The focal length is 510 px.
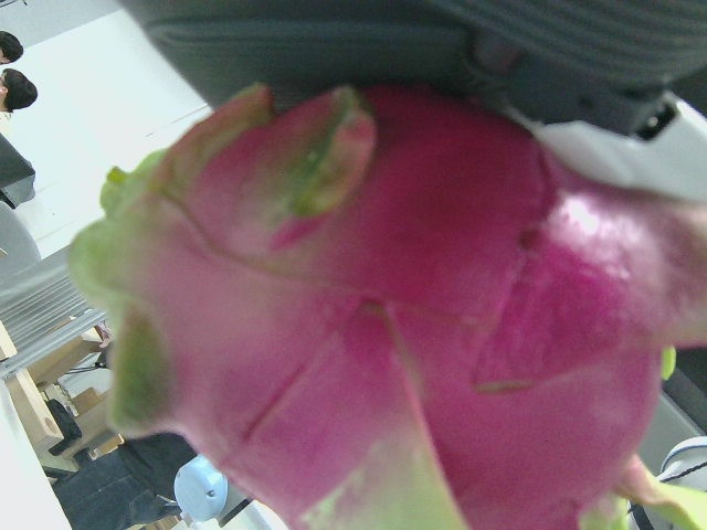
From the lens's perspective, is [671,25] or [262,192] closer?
[671,25]

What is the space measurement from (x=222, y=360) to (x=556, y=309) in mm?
55

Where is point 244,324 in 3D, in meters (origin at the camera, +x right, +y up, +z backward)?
(-0.018, -0.010, -0.085)

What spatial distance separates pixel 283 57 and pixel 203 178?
0.078 ft

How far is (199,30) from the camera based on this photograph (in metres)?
0.08

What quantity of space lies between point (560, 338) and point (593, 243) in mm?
17

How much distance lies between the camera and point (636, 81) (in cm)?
6.8

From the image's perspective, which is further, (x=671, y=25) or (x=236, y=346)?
(x=236, y=346)

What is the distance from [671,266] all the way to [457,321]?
38mm

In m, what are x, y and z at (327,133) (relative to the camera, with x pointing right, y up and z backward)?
(-0.004, 0.021, -0.082)

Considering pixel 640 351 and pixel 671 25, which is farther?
pixel 640 351

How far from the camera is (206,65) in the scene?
0.09m

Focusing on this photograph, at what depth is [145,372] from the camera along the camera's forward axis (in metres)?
0.09

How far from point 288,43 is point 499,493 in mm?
80

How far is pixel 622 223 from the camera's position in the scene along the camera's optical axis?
8.5cm

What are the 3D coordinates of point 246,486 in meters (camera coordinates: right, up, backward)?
(-0.019, -0.040, -0.091)

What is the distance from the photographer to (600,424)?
86 mm

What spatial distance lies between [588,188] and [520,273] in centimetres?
1.9

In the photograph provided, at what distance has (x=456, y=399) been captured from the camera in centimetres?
8.1

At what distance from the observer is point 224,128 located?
87 millimetres

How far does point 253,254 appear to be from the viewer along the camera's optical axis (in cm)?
8.4
